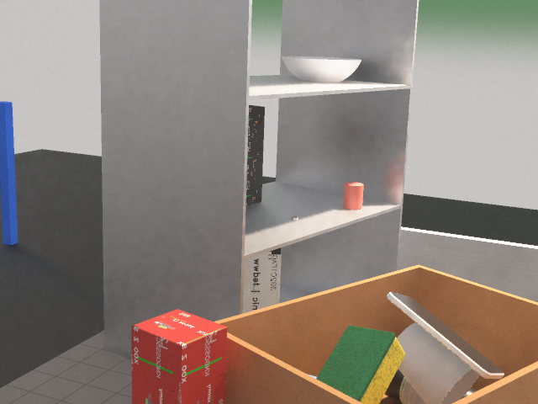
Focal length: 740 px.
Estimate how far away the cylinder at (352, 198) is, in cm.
126.1
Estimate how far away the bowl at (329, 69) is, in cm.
124.5
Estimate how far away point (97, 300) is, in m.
3.099
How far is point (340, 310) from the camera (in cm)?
100.0
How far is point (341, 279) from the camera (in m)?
1.408
